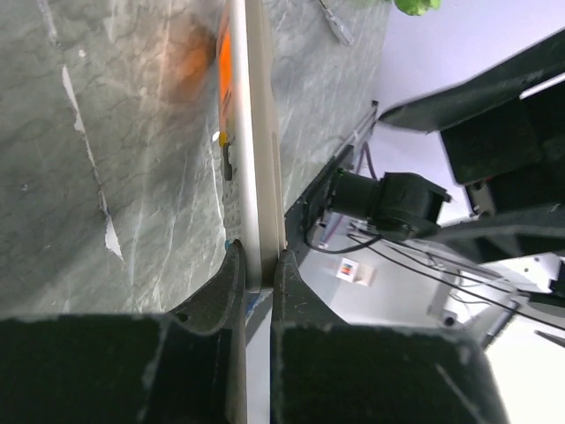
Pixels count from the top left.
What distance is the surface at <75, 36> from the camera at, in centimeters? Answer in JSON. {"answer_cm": 11.5}
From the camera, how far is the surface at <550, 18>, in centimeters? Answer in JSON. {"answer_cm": 51.5}
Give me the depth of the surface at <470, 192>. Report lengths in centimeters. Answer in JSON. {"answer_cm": 22.8}
